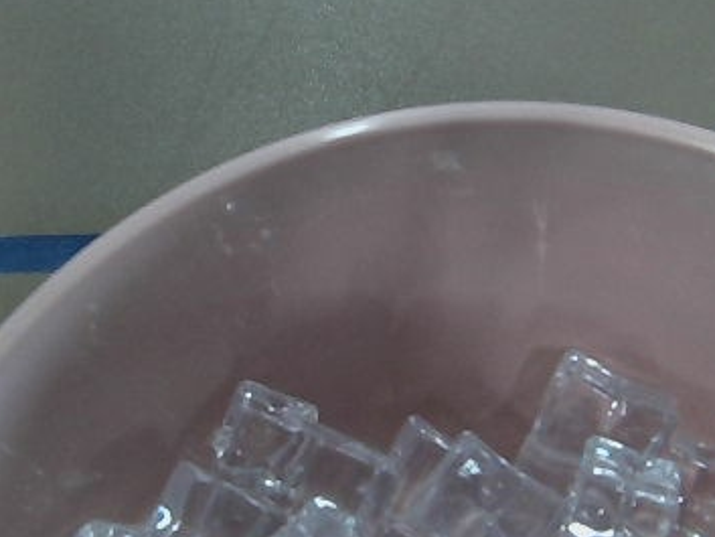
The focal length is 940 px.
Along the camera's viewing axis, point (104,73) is 25cm out.
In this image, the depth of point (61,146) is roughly 25cm.
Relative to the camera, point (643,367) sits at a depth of 20cm.
